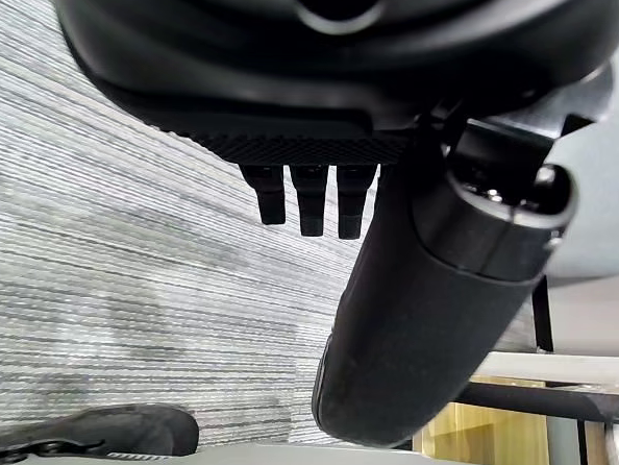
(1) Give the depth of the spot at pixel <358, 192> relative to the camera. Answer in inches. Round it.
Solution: Approximately 6 in.
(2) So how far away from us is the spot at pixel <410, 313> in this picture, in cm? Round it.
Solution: Approximately 6 cm.
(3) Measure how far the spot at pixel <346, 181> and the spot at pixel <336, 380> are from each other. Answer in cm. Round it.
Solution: Approximately 9 cm.
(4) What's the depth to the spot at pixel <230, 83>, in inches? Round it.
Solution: Approximately 2 in.
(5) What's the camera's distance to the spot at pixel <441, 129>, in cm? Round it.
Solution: Approximately 6 cm.
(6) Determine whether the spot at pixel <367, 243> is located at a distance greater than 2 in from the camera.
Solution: Yes.
